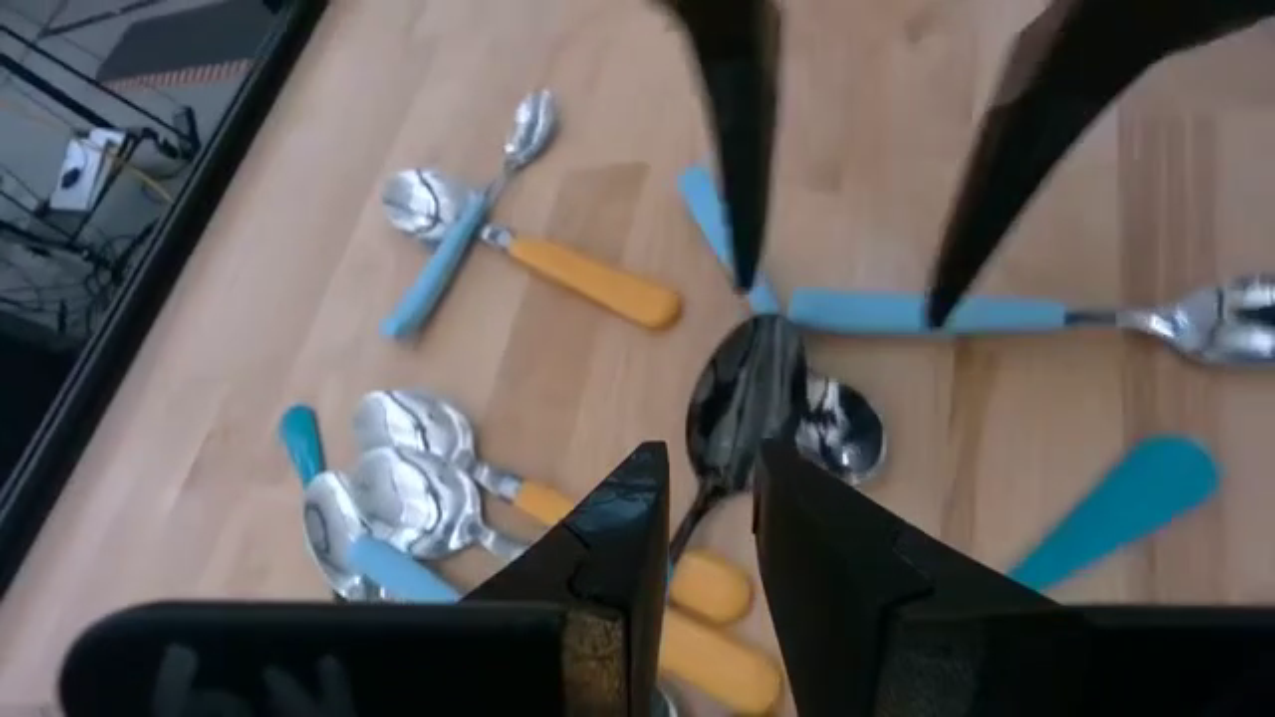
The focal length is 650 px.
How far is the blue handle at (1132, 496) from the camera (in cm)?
17.8
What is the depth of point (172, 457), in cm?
36.9
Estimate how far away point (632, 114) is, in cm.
33.2
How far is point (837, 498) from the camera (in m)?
0.081
